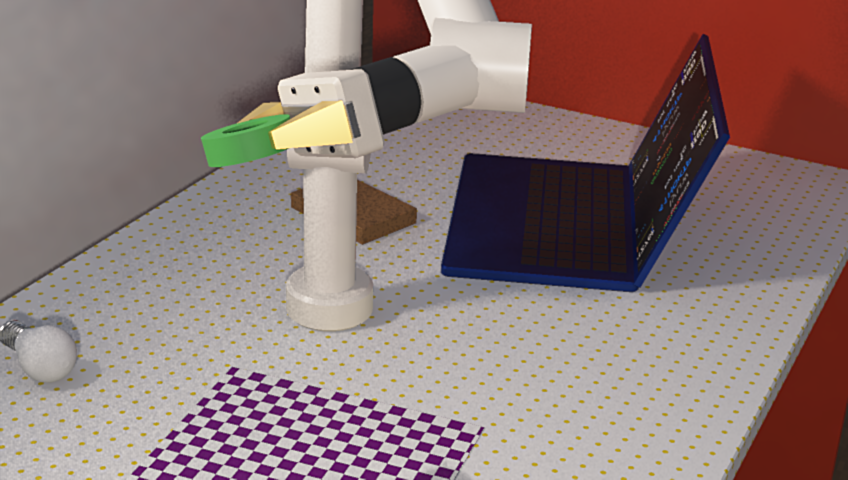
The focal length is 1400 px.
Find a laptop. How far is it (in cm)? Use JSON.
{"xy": [589, 200], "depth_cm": 162.8}
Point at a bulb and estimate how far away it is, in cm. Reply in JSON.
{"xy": [40, 349], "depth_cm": 124.2}
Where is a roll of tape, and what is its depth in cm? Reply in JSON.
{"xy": [242, 141], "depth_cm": 91.2}
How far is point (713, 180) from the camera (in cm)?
172.1
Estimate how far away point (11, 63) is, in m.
1.453
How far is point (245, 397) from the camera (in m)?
1.260
